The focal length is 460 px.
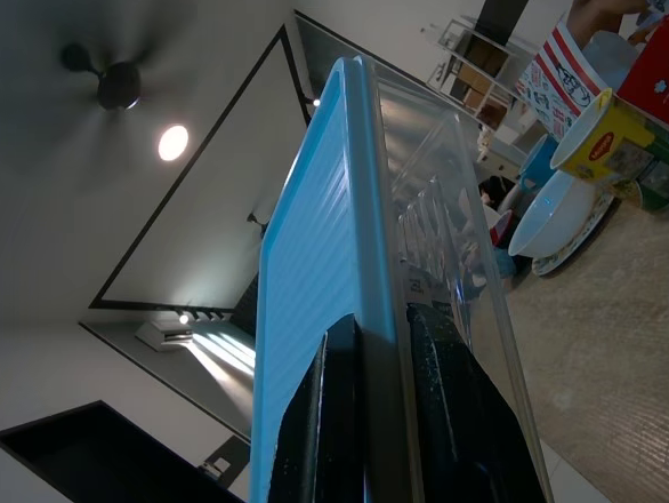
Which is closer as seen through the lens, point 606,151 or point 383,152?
point 383,152

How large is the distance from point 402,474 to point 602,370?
364 mm

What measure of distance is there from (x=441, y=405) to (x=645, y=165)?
0.408 metres

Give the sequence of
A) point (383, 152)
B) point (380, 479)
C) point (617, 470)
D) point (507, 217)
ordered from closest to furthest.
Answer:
1. point (380, 479)
2. point (383, 152)
3. point (617, 470)
4. point (507, 217)

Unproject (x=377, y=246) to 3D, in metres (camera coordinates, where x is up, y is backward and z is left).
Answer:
(0.001, -0.114, -0.011)

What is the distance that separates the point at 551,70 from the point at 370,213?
514 millimetres

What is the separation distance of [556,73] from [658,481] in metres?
0.434

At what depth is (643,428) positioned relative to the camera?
0.951 feet

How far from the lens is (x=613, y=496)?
0.283 metres

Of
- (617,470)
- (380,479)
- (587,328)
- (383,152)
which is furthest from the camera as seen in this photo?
(587,328)

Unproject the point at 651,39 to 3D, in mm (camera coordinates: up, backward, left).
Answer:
(210, -446, -314)

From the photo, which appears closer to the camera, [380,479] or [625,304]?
[380,479]

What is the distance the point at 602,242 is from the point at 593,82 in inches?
7.29

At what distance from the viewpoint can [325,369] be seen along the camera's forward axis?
8.3 centimetres

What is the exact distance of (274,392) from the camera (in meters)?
0.216

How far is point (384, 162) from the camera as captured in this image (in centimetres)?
13.6

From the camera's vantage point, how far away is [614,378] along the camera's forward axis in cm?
35.0

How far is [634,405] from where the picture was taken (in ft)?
1.021

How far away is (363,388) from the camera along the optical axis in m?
0.088

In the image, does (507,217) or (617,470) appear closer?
(617,470)

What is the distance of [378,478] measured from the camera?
0.264 feet

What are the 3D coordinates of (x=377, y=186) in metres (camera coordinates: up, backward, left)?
(0.018, -0.128, -0.012)

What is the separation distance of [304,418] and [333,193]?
11.5cm
